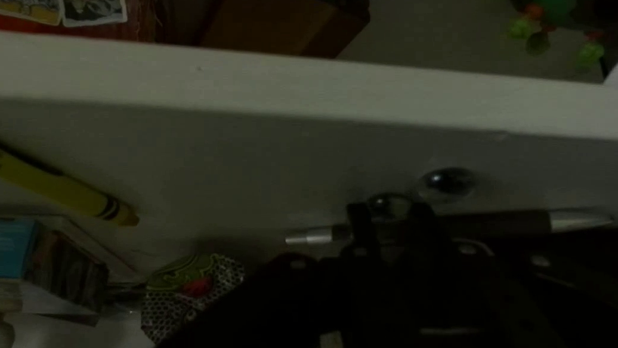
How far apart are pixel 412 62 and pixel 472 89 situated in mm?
393

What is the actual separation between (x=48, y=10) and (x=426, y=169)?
0.891 ft

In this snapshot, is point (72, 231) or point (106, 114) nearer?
point (106, 114)

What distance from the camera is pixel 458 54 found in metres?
0.489

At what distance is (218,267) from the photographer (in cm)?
20.0

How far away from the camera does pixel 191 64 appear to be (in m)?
0.119

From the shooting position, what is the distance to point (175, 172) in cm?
14.7

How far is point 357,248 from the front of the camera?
5.09 inches

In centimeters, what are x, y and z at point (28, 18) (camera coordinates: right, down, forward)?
(-18.1, -10.1, 28.4)

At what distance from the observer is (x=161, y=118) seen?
11.7 centimetres

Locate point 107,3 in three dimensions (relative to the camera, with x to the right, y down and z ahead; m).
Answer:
(-0.133, -0.113, 0.291)

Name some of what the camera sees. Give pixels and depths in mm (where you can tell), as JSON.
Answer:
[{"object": "dark pen", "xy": [493, 225], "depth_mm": 182}, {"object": "clear glass marble", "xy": [388, 201]}, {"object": "yellow crayon", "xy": [31, 176], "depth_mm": 136}]

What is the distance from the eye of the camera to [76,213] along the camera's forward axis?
176 millimetres

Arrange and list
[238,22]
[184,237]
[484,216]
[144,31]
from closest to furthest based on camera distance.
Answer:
[484,216]
[184,237]
[144,31]
[238,22]

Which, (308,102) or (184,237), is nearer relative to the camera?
(308,102)

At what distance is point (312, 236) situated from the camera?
0.649ft

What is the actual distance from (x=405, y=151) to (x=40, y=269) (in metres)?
0.144
